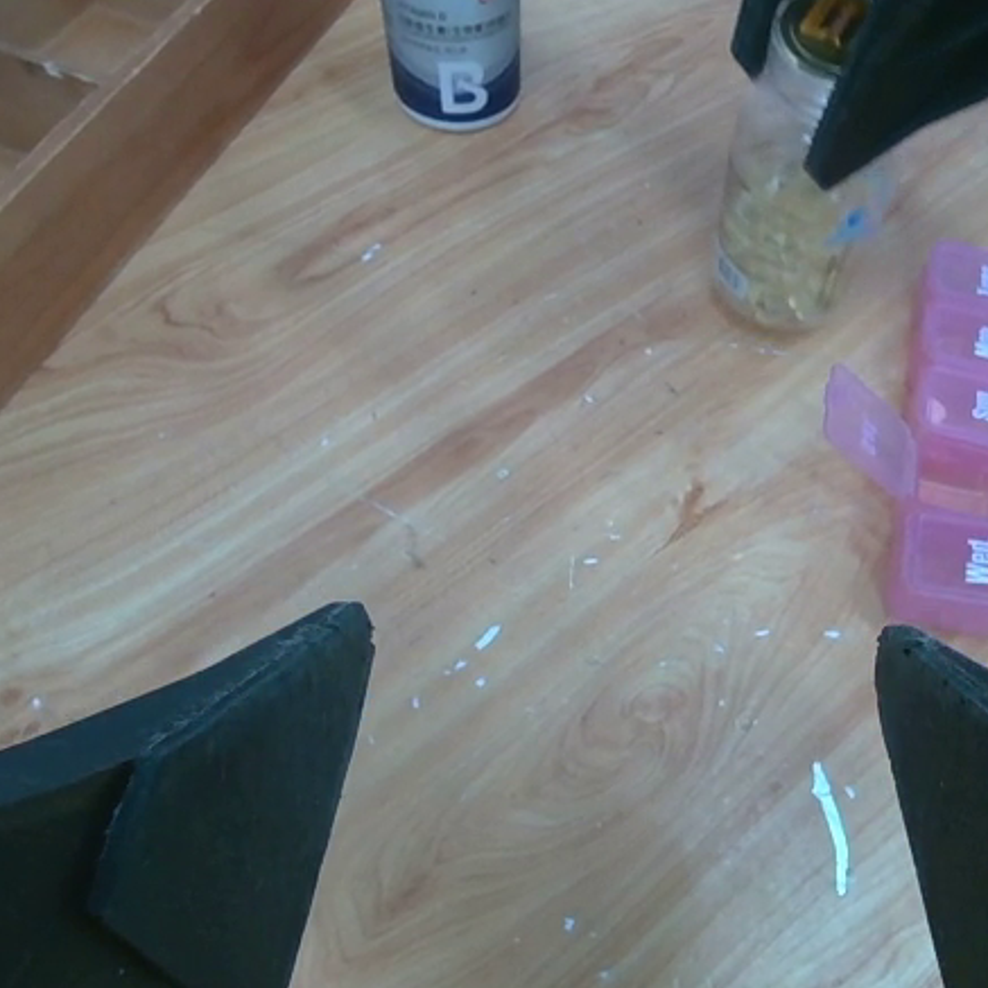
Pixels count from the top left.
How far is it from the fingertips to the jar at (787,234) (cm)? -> 17.2 centimetres
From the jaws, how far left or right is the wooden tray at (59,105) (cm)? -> 18.9 centimetres to the left
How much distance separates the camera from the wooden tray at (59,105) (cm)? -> 28.6 centimetres
